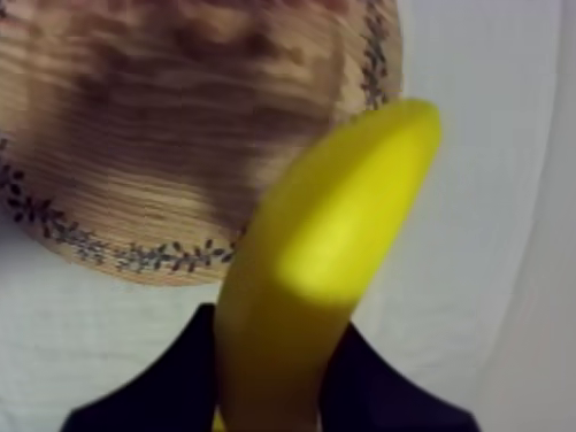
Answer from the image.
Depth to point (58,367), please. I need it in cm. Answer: 30.3 cm from the camera.
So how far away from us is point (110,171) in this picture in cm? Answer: Close to 27.1 cm.
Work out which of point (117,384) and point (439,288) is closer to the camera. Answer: Should be point (117,384).
